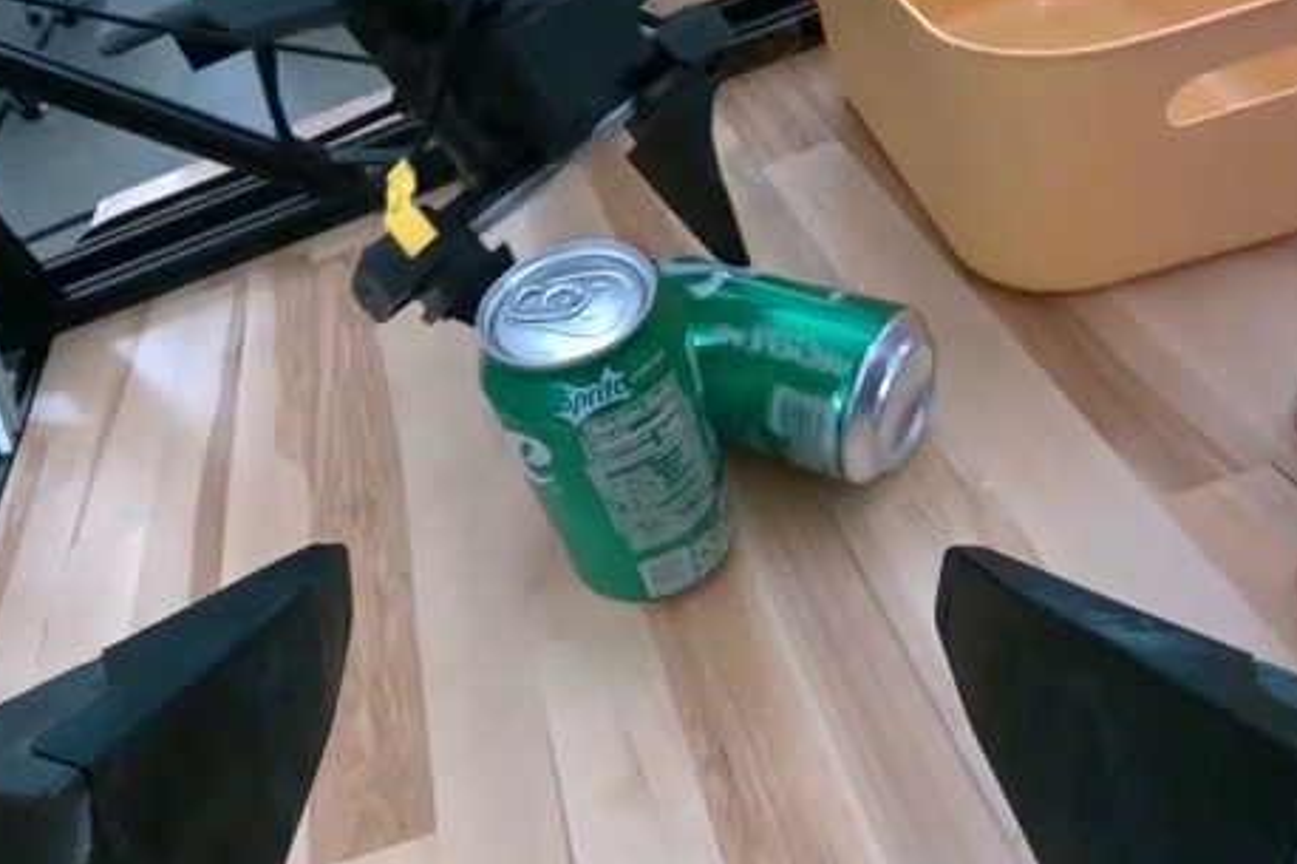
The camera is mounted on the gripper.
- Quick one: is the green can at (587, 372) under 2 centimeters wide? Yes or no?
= no
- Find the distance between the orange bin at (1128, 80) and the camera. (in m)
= 0.290
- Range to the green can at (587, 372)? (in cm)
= 26.0
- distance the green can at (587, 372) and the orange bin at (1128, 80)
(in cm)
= 19.8
